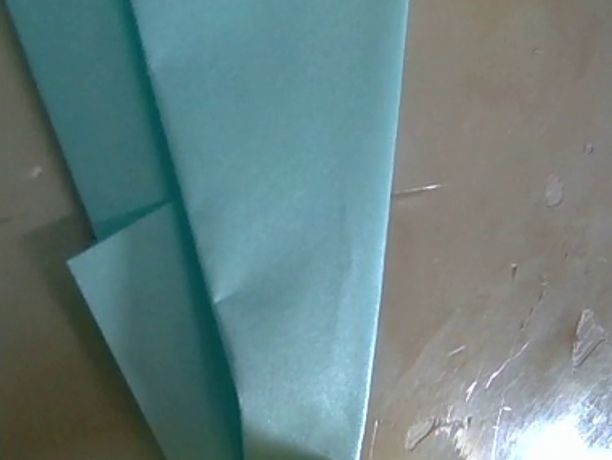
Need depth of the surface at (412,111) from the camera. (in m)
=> Approx. 0.092 metres
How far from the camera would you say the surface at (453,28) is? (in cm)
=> Approx. 9.5 centimetres
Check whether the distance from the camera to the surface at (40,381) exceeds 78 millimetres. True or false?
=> False
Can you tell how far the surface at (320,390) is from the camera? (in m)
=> Approx. 0.083 metres
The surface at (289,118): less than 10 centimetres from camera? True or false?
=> True
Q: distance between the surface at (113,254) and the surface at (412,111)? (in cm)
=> Approx. 4.8 centimetres
